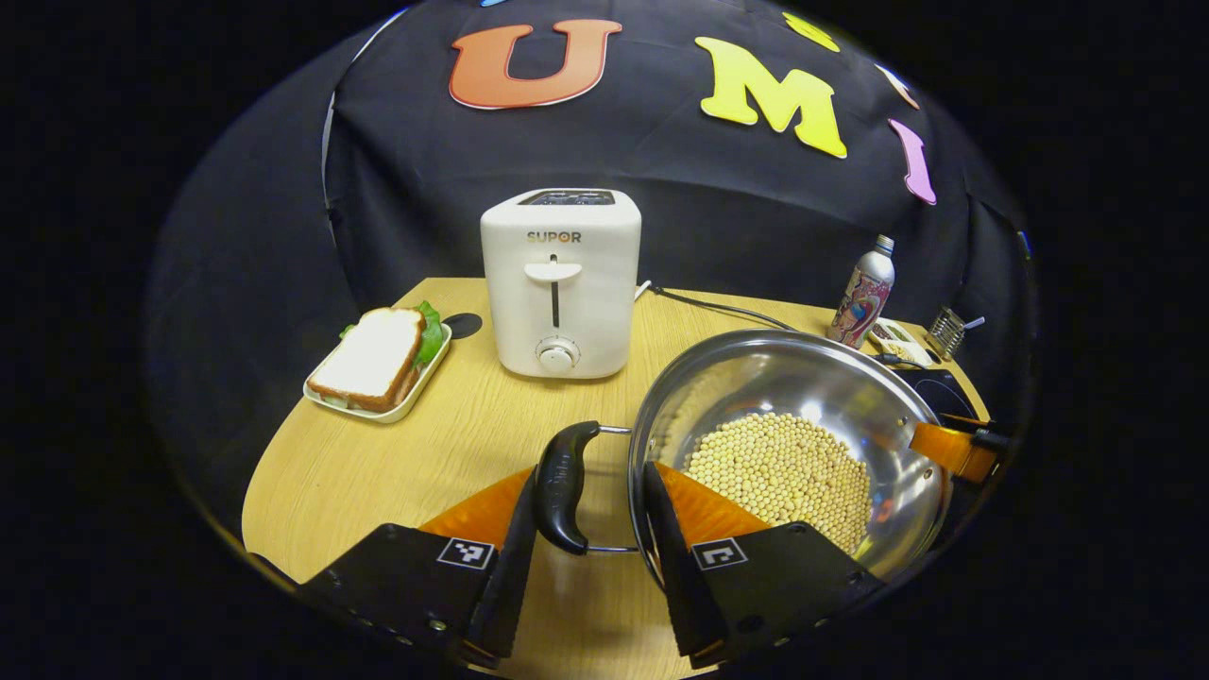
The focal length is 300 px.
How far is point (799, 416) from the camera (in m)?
0.222
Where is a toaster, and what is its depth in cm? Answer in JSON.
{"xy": [560, 232], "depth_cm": 17.9}
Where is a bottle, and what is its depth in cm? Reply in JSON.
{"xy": [858, 313], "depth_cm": 30.0}
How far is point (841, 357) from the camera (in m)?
0.205
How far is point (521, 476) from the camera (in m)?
0.129
